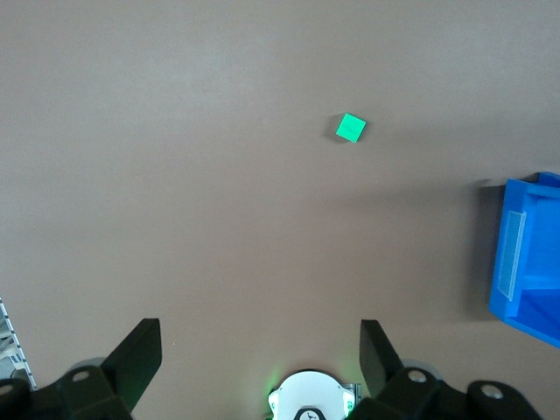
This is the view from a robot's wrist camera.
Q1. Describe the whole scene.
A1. A small green cube sits on a plain greyish-beige surface, with part of a blue plastic bin at the right edge. Two black gripper fingers reach in from the bottom, with a rounded white object between them at the edge. Part of a pale grey object also shows at the lower left edge.

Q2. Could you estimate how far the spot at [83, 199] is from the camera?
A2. I'd estimate 0.634 meters.

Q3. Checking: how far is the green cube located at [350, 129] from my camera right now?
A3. Roughly 0.552 meters from the viewpoint.

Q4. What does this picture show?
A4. It shows a view past a black gripper onto a plain surface with a small green cube and a blue plastic bin.

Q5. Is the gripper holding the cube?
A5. No, it isn't.

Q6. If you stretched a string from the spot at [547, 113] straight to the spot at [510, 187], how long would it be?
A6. It comes to 0.128 meters.

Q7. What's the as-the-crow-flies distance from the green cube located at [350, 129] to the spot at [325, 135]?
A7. Straight line: 0.043 meters.

